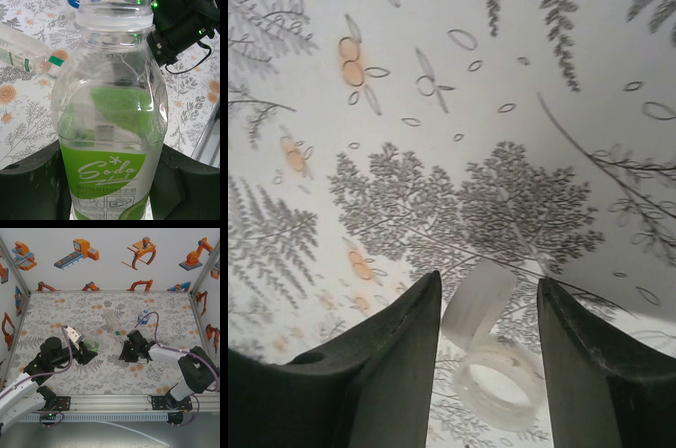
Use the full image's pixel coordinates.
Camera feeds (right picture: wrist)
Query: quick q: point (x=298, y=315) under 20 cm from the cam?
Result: No
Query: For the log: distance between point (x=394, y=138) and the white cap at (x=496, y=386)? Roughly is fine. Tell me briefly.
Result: Best guess: 12 cm.
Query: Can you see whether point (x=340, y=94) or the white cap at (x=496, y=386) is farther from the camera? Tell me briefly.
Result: The white cap at (x=496, y=386) is more distant.
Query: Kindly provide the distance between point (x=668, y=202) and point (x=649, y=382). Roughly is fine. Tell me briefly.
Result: They're about 8 cm apart.
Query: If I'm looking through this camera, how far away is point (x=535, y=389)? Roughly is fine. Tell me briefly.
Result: Depth: 18 cm.
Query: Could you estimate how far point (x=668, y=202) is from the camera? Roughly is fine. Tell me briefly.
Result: 11 cm from the camera.
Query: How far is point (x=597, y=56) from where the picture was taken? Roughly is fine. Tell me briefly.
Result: Roughly 10 cm.
